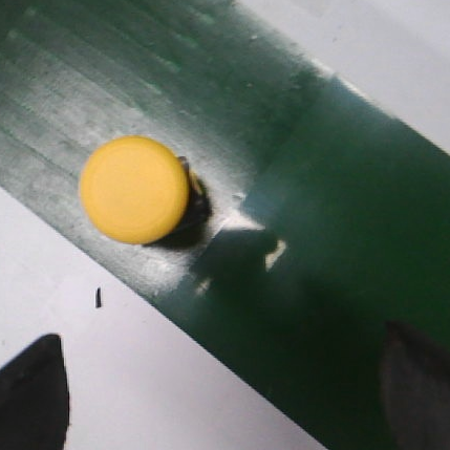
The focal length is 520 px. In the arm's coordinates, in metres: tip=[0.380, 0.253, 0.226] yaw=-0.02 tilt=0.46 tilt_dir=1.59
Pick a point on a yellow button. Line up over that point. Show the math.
Yellow button: at (133, 183)
Where the gripper would land: (236, 323)
Gap right in the image ≈ -0.029 m
Gap up in the image ≈ 0.050 m
Image right, in the arm's axes = (cos(yaw), sin(yaw)) = (cos(-0.02), sin(-0.02)) = (1.000, -0.020)
Image up, in the arm's axes = (-sin(yaw), cos(yaw)) = (0.020, 1.000)
Move = gap right * image right + gap up * image up = -0.029 * (1.000, -0.020) + 0.050 * (0.020, 1.000) = (-0.028, 0.051) m
New position = tip + move = (0.380, 0.253) + (-0.028, 0.051) = (0.352, 0.304) m
Length of the move = sqrt((-0.028)^2 + 0.051^2) = 0.058 m
Lined up already (within 0.02 m)? 0.058 >= 0.02, so no
